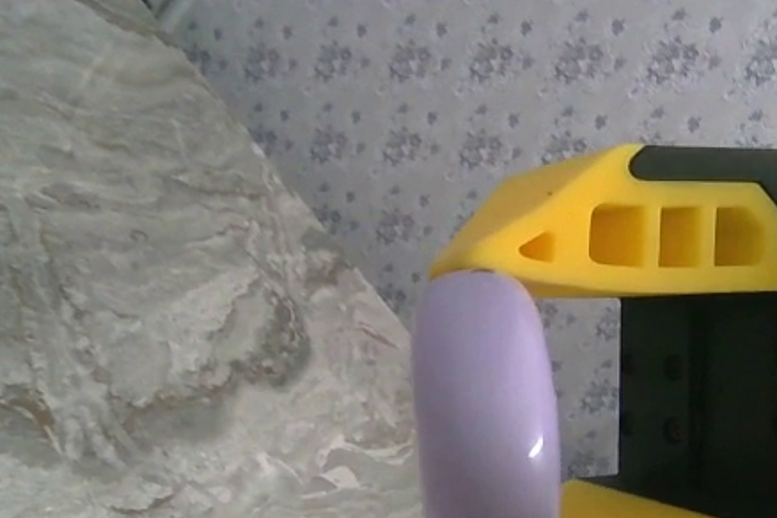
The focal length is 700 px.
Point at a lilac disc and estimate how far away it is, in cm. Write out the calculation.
Pixel: (479, 357)
Edge pixels: (417, 432), (558, 421)
Size in the image = √((558 − 417)² + (432 − 421)²) = 141 px
Physical size ≈ 1.9 cm
Distance from the camera = focal length × physical size ÷ size in the image = 700 × 1.9 ÷ 141 = 9.4 cm
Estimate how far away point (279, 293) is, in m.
0.603
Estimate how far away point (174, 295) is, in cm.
50.7
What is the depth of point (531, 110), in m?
0.696
